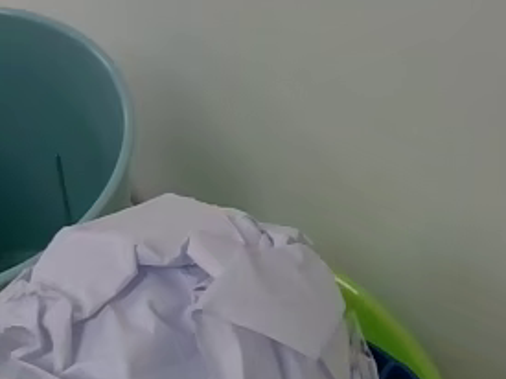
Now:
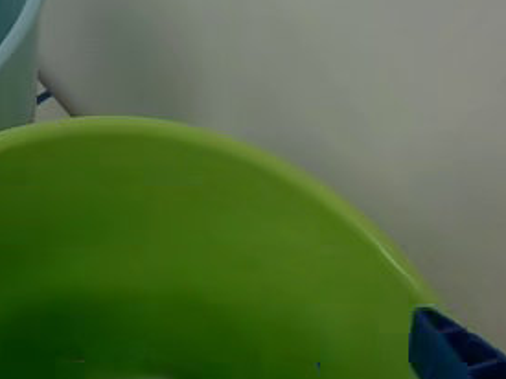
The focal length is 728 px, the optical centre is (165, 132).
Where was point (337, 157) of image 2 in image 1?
[365, 255]
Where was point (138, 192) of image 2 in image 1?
hidden
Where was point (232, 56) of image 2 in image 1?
[279, 181]
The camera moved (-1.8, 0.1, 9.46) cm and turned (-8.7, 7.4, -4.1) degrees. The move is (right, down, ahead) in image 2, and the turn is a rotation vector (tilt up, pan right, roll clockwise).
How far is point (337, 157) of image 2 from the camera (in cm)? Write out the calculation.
In image 1: (365, 255)
Lens distortion: small
Without the rotation = (365, 255) rotated by (8.7, -7.4, 4.1) degrees = (260, 152)
Shift in x = 260 − 337 = -77 px
Pixels from centre = 260 − 165 = 95 px
Depth = (focal length × move right − pixels from centre × move ahead) ÷ shift = (728 × (-1.8) − 95 × 9.46) ÷ (-77) = (-1310.4 − 898.7) ÷ (-77) = -2209.1 ÷ (-77) = 28.7 cm
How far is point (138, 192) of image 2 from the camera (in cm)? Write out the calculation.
In image 1: hidden, so can't triangulate
Depth ≈ 21.0 cm
